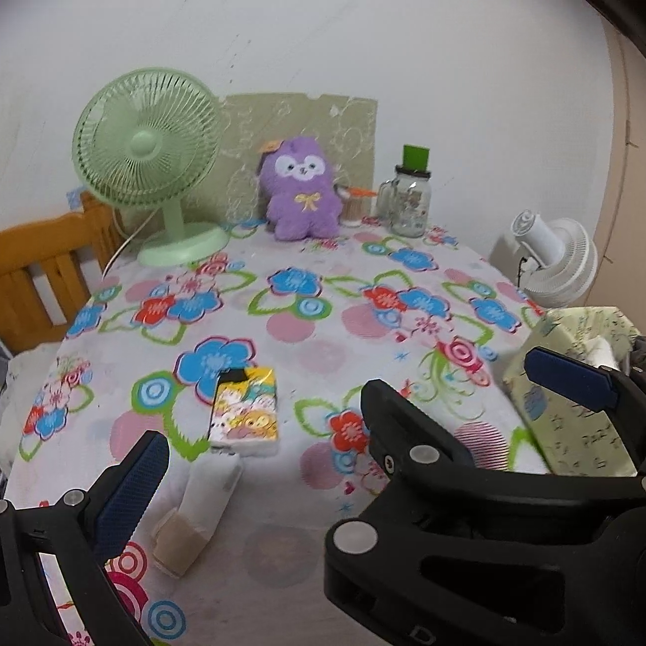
Q1. Give me the depth of the green desk fan. I need it in centimetres. Answer in a sentence.
A1. The green desk fan is at a depth of 31.8 centimetres.

Q2. Check whether the width of the yellow cartoon tissue pack is under 10 centimetres.
A2. Yes

Q3. Determine whether the yellow cartoon tissue pack or the green lid is closer to the camera. Answer in a sentence.
A3. Comparing how far the yellow cartoon tissue pack and the green lid are from the camera, the nearer is the yellow cartoon tissue pack.

Q4. How far into the scene is the purple plush, counting from the camera? I need it in centimetres. Answer in a sentence.
A4. The camera is separated from the purple plush by 49.0 centimetres.

Q5. Kindly provide the distance between the purple plush at (302, 192) and the green lid at (416, 157). I need it in centimetres. Answer in a sentence.
A5. The direct distance between the purple plush and the green lid works out to 23.1 centimetres.

